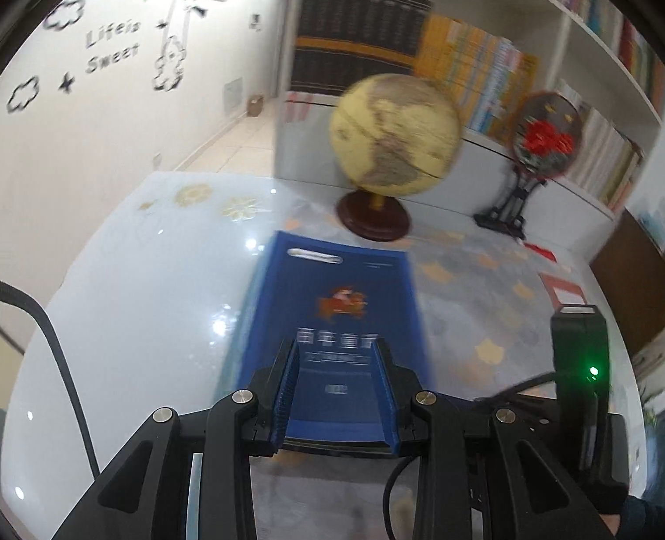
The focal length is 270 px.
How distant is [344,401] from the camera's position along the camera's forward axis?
7.87 inches

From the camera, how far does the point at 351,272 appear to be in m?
0.296

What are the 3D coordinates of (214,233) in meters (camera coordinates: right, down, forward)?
(-0.189, -0.059, 0.404)

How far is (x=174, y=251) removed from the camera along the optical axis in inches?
14.36

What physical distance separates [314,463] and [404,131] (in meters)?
0.365

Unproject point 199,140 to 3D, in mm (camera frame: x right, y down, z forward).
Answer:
(-1192, -1171, 2010)

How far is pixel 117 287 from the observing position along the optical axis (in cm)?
30.3

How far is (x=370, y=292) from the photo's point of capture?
28.1 cm

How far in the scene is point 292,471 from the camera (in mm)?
196

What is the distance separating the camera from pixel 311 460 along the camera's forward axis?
20.7cm

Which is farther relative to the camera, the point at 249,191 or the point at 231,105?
the point at 231,105

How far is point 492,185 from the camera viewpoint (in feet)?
1.654

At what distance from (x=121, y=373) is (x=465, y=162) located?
670 mm

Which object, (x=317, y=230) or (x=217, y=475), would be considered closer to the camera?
(x=217, y=475)

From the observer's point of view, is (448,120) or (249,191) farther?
(249,191)

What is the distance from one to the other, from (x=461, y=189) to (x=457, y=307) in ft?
0.981

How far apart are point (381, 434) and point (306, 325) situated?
116mm

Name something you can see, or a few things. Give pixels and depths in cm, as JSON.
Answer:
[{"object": "yellow globe", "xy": [395, 134], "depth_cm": 28.3}, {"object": "red booklet", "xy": [563, 292], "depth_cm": 44.0}, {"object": "glossy table", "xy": [138, 312], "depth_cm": 28.4}, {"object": "black stand", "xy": [516, 201], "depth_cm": 50.3}, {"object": "dark blue book", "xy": [336, 286], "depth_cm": 27.9}]
